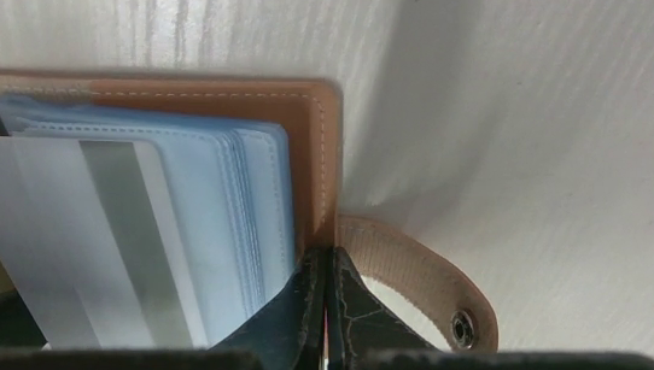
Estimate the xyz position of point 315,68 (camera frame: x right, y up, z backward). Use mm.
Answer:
(-3, 27, -120)

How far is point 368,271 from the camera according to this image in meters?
0.154

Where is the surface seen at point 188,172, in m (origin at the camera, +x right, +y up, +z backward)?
(-0.034, 0.003, -0.127)

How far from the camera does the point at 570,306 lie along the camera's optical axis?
0.161m

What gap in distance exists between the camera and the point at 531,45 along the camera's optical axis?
0.370 feet

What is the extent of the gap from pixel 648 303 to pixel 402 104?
104 millimetres

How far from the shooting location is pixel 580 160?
12.9 centimetres

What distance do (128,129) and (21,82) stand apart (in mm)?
30

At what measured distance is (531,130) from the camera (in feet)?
0.411

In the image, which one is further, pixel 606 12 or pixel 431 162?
pixel 431 162

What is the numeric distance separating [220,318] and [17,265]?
0.060 metres

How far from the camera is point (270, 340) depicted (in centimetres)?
8.0

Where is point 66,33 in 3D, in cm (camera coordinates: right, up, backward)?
(-5.9, 3.4, -11.9)

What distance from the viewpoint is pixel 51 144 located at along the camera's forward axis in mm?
126

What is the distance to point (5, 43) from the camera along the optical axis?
122mm

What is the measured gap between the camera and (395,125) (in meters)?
0.127

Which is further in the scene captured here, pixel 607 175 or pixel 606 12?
pixel 607 175

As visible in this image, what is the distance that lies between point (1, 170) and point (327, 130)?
83mm

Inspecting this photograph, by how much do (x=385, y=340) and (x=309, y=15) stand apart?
70 millimetres

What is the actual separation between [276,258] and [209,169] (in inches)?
1.29
